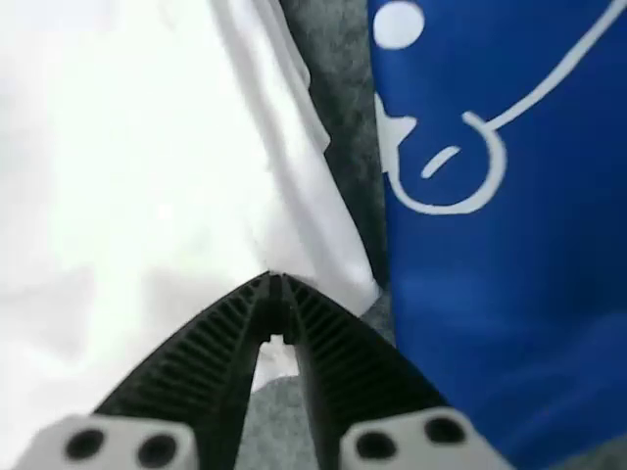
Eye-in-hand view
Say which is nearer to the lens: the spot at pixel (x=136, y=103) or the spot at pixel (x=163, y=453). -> spot at pixel (x=163, y=453)
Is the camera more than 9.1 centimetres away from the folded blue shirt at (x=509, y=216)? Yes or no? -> Yes
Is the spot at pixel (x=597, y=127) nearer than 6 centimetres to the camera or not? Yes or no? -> No
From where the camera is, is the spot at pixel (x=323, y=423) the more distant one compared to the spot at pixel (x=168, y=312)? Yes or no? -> No
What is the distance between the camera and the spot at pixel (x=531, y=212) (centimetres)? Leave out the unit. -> 11.7
